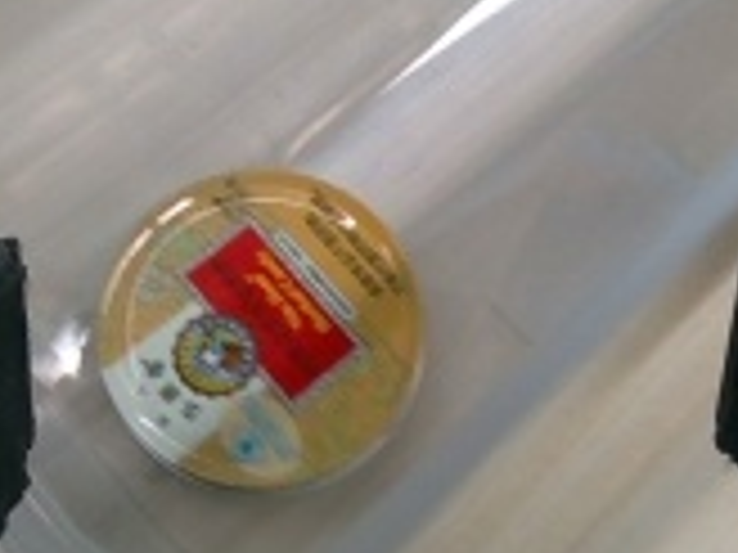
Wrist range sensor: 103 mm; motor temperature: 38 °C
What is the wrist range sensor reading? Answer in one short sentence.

The wrist range sensor reads 103 mm.

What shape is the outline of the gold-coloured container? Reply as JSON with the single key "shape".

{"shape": "round"}

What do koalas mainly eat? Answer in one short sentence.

Koalas mainly eat eucalyptus leaves.

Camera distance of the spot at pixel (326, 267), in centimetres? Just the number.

21

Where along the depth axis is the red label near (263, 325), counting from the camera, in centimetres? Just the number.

21

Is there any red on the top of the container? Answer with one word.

Yes

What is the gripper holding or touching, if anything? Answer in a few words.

Nothing that can be seen

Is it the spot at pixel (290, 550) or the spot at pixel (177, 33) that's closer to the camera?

spot at pixel (290, 550)

